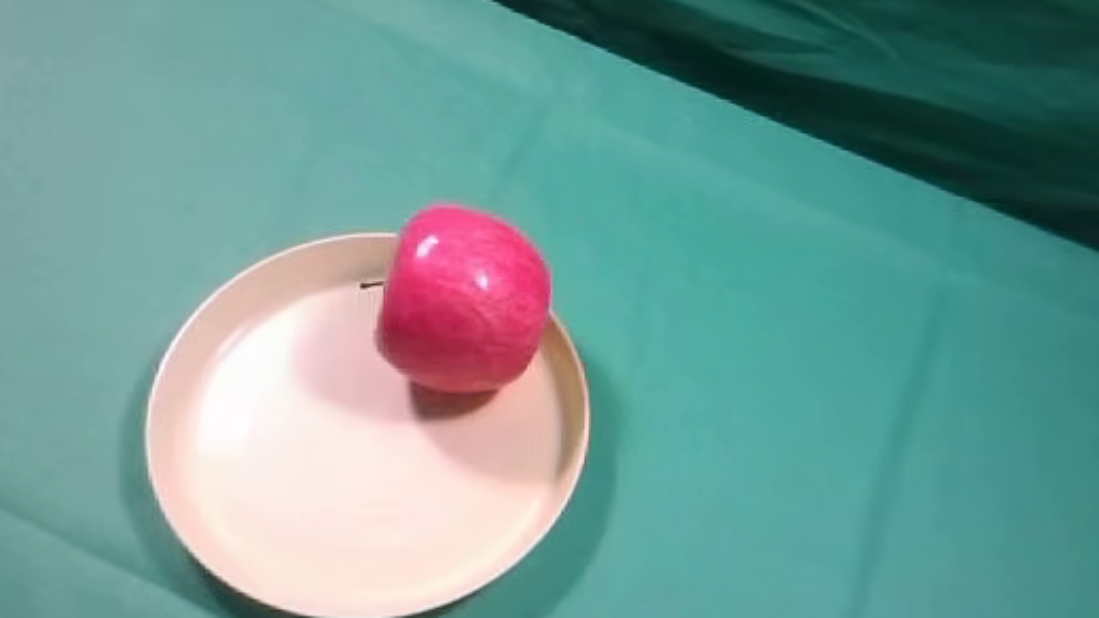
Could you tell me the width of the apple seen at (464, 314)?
2.6 in.
